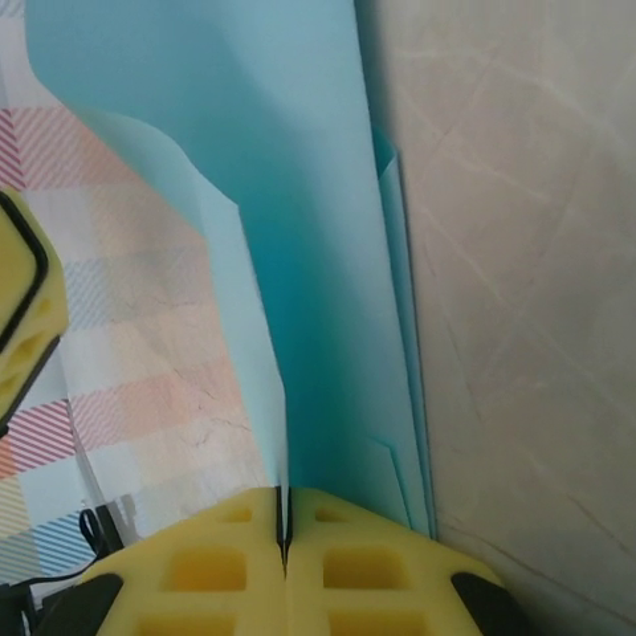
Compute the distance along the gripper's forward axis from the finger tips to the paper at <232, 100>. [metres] 0.026 metres
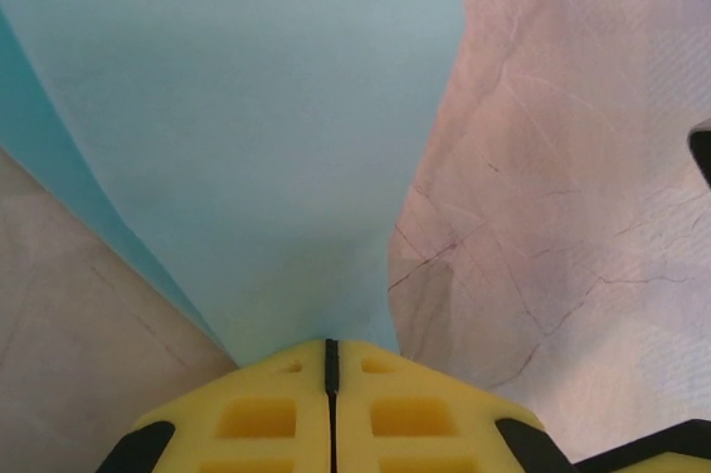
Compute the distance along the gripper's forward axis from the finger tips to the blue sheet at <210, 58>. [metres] 0.010 metres
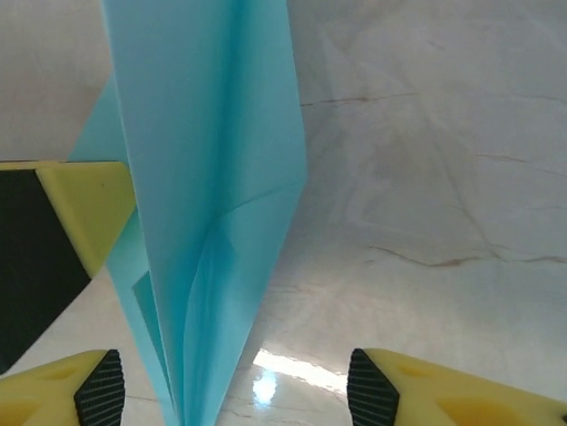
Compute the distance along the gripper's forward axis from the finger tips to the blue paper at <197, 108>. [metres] 0.056 metres
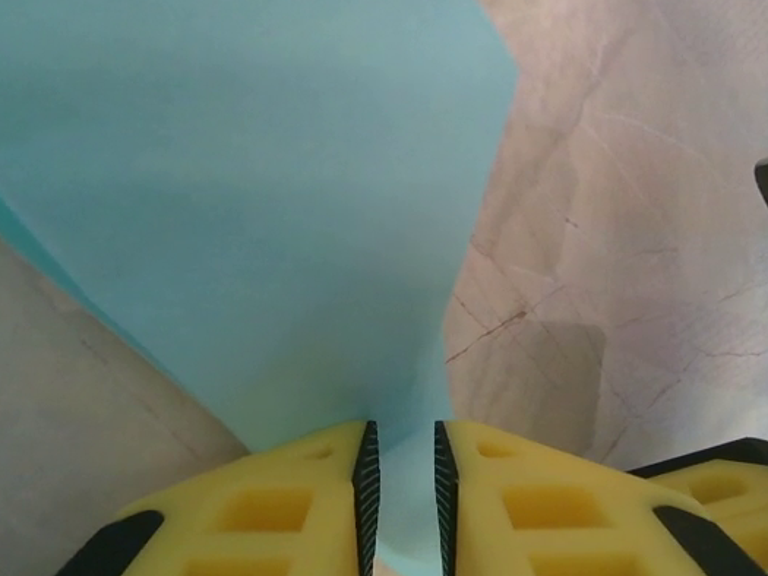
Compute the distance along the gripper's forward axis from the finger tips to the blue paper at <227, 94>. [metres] 0.009 metres
